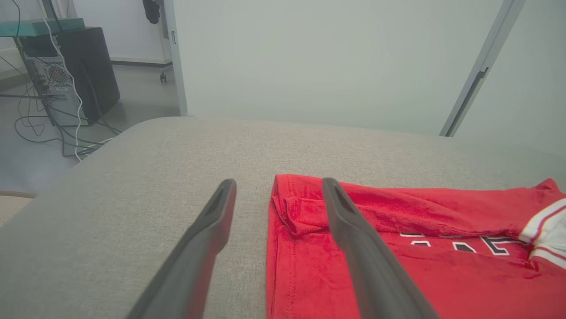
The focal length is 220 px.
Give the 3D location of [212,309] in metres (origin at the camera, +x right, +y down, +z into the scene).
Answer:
(-0.056, 0.125, 0.172)

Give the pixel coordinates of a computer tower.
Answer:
(55, 82)

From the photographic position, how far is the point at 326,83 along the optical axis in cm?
69.0

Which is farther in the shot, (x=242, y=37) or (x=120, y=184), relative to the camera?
(x=242, y=37)

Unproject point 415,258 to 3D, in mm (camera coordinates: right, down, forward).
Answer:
(131, 102, 209)

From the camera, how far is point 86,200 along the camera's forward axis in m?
0.256

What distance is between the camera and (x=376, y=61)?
0.655m

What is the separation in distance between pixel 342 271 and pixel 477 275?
13.6 centimetres

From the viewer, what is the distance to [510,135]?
80.7 centimetres

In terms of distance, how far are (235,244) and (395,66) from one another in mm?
699

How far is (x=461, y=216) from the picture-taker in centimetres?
24.5

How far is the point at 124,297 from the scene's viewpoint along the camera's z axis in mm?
173

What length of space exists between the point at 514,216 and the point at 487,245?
0.233 ft

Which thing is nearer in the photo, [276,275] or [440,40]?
[276,275]

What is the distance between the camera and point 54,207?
0.802 ft

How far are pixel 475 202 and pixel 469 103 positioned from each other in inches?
26.17

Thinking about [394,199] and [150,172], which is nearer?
[394,199]

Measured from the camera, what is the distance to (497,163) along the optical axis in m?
0.385
